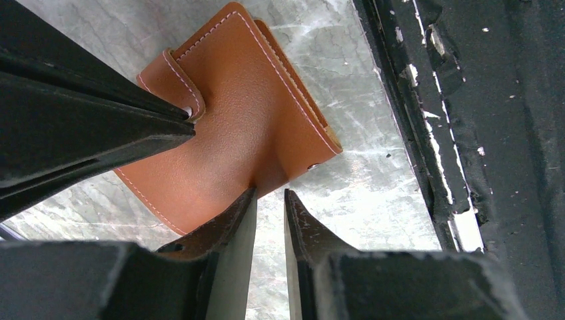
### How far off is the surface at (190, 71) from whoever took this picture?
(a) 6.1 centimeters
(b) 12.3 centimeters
b

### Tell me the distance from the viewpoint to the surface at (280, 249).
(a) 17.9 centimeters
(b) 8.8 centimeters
a

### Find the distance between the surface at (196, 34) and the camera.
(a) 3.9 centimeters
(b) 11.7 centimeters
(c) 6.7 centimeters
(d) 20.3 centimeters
b

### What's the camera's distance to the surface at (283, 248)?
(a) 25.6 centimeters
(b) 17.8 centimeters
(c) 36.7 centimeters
b

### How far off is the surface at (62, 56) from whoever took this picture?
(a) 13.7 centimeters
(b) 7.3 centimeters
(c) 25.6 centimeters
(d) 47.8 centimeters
b

